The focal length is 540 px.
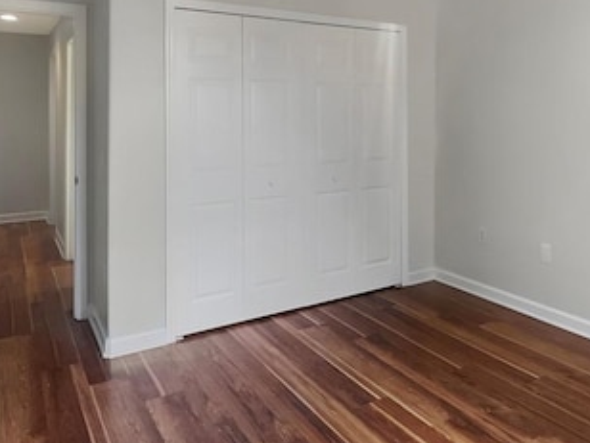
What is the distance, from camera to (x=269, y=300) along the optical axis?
374 centimetres

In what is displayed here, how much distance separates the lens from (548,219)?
11.3ft

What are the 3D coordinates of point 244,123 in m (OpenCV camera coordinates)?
(-0.32, -0.65, 3.46)

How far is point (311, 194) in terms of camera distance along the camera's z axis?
3804 mm

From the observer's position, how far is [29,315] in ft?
12.9

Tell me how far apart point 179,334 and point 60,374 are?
2.20 ft

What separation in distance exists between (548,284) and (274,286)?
1.82 m

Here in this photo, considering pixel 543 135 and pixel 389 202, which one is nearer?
pixel 543 135

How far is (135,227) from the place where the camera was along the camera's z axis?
319 centimetres

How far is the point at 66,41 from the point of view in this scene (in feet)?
16.8

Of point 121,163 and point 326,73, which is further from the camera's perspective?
point 326,73

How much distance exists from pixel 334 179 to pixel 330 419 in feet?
5.95

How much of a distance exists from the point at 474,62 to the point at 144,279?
2.74 meters

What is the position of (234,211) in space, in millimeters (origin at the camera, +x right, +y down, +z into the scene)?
(-383, -82, 3530)

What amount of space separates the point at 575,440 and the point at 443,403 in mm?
573

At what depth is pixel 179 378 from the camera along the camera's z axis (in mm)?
2943

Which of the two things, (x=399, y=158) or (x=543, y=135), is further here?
(x=399, y=158)

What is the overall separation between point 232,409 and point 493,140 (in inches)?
99.0

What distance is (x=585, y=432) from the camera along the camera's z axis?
2.35 meters

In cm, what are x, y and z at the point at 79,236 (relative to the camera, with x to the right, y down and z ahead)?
(-142, 8, 369)

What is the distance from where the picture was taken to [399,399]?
2667 mm
